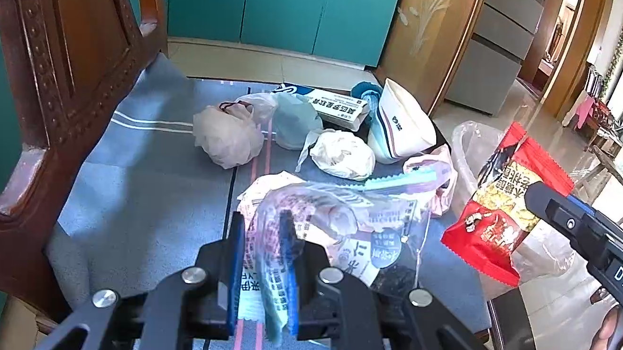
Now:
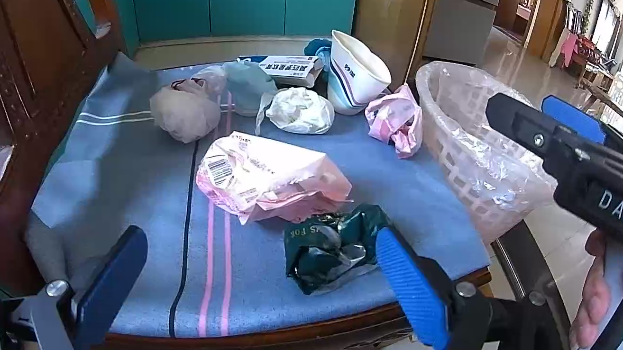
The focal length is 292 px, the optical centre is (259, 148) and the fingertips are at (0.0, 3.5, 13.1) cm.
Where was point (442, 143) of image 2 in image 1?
[465, 205]
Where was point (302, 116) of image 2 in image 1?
[345, 160]
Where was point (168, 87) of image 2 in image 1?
[216, 108]
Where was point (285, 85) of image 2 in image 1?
[331, 125]
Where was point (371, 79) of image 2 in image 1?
[418, 137]
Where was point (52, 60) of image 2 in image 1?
[94, 53]
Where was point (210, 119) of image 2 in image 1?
[254, 148]
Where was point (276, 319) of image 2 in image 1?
out of view
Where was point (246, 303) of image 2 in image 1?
[278, 347]
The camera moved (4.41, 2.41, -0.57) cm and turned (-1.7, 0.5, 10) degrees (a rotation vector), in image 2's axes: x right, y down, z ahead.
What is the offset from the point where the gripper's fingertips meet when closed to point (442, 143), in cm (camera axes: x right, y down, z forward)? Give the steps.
In image 1: (465, 205)
Lens distortion: too large to triangulate
Depth ~ 28.6 cm
Right of the camera ~ 20.8 cm
Down from the camera ~ -0.6 cm
From the fingertips = (right, down, depth) - fingertips = (20.8, -0.6, 28.6) - (0.0, 3.5, 13.1) = (20.8, -4.1, 15.5) cm
Is that point where the fingertips would close? no
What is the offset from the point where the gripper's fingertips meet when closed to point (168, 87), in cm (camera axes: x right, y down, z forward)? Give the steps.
In image 1: (216, 108)
Lens distortion: too large to triangulate
Depth ~ 30.0 cm
Right of the camera ~ -9.9 cm
Down from the camera ~ -6.6 cm
From the fingertips = (right, down, depth) - fingertips = (-9.9, -6.6, 30.0) - (0.0, 3.5, 13.1) = (-9.9, -10.1, 16.9) cm
Is that point where the fingertips would close? no
